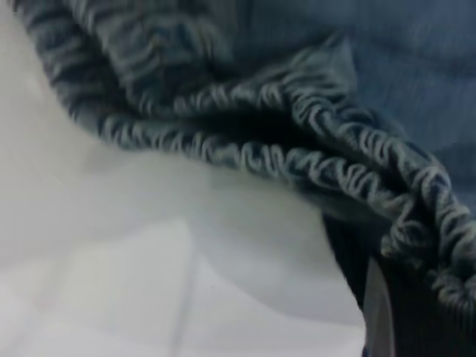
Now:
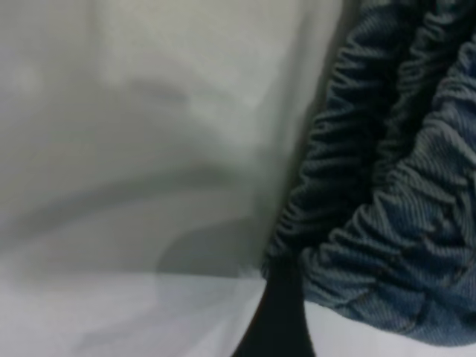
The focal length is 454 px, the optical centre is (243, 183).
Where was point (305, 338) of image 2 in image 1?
on the gripper
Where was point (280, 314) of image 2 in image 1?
on the gripper
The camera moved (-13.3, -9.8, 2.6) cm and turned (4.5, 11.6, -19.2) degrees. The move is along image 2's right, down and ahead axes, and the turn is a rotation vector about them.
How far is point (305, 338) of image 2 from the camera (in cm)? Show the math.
In image 1: it moves with the camera, so can't triangulate
Estimated depth ≈ 8.7 cm
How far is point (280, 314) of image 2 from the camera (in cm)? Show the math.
In image 1: it moves with the camera, so can't triangulate
Estimated depth ≈ 9.5 cm
